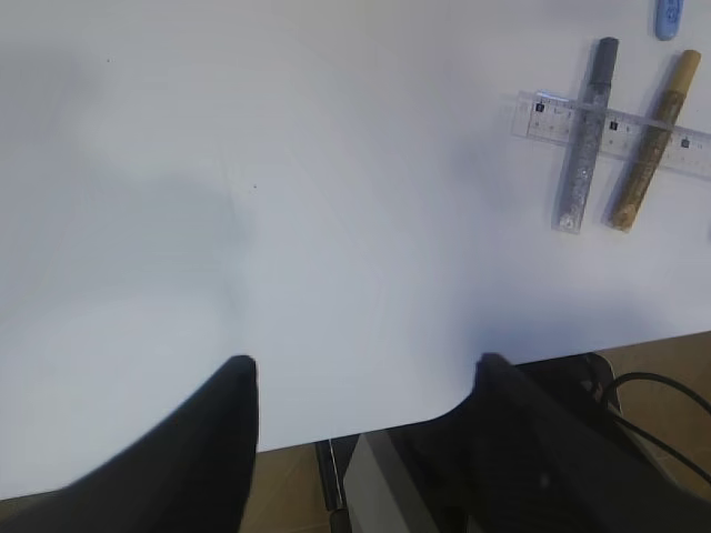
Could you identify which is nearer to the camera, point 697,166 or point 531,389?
point 531,389

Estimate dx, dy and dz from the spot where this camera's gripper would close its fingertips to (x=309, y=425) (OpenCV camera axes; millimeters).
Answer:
(-31, 77, 216)

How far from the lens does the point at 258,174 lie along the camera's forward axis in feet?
1.11

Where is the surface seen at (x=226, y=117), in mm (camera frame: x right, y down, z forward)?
(-80, -81, 338)

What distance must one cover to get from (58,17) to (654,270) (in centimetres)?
40.6

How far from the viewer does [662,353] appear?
115.4 cm

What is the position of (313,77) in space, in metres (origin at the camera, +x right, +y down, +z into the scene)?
(-0.027, -0.108, 0.345)

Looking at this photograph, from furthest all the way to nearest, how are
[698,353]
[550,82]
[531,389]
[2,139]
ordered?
[698,353], [550,82], [2,139], [531,389]

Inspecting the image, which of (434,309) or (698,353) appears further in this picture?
(698,353)

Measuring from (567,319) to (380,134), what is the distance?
16.9 cm

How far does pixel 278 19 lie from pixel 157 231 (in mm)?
152

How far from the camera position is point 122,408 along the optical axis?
1.067ft

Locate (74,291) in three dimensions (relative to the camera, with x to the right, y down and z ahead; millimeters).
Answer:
(-166, 25, 325)

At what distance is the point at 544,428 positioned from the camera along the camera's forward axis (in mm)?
87

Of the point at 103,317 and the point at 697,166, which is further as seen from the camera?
the point at 697,166

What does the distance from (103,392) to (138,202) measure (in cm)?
11.4

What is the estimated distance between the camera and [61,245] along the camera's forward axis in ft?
1.07

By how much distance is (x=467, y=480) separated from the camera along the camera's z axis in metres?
0.64

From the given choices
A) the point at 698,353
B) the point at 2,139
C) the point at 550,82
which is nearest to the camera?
the point at 2,139

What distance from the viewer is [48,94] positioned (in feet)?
1.07

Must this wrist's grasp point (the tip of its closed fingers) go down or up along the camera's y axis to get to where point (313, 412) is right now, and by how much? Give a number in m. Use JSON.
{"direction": "down", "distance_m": 0.069}

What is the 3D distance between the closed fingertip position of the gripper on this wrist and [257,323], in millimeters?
224

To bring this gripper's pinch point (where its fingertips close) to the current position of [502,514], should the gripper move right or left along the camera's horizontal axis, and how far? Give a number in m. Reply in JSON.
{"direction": "right", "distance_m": 0.024}

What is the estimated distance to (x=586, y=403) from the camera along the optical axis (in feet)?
2.27

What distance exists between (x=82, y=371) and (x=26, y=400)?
35 millimetres

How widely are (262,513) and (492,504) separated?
3.568 feet

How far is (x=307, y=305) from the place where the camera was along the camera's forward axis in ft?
1.11
